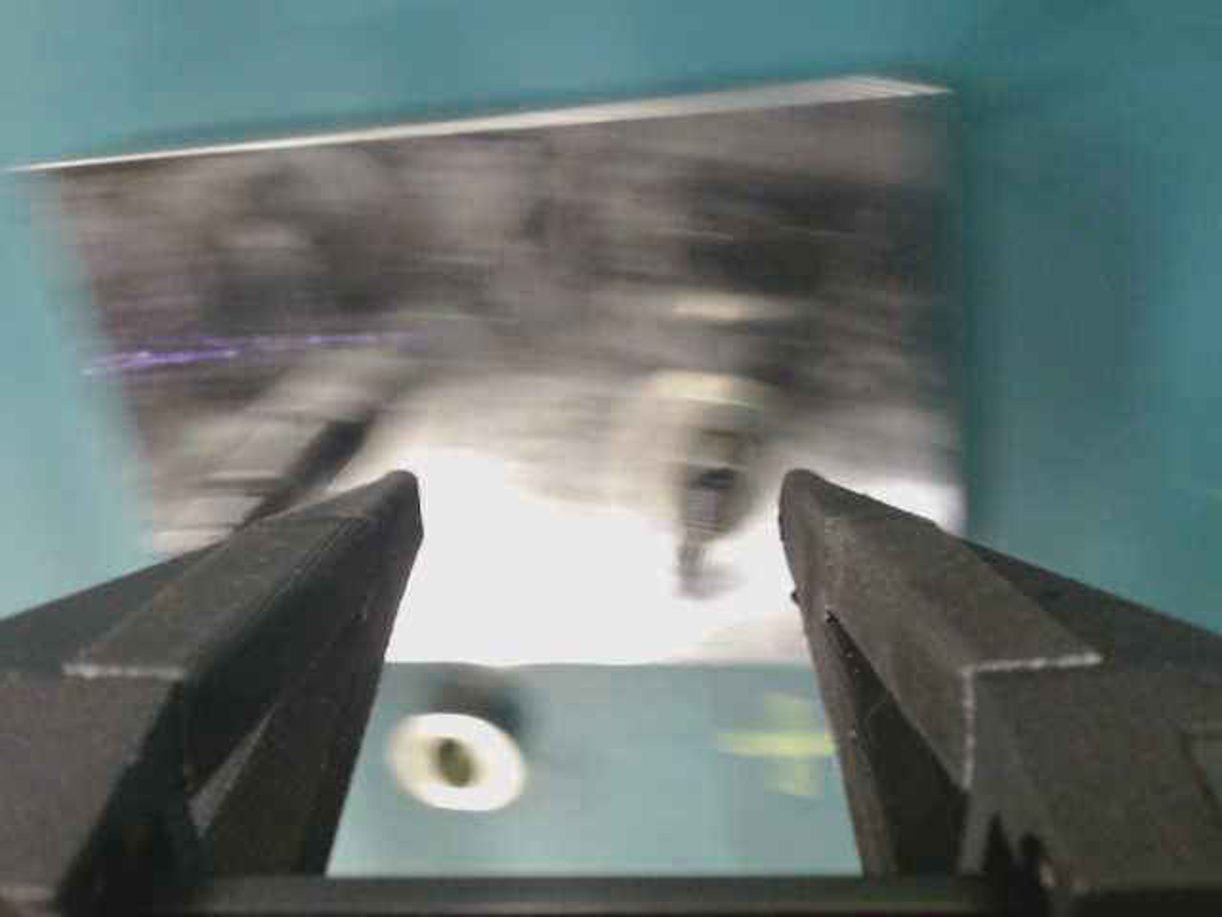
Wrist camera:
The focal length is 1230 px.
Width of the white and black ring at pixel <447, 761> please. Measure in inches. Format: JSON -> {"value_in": 1.3}
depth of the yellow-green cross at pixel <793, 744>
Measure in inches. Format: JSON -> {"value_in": 10.3}
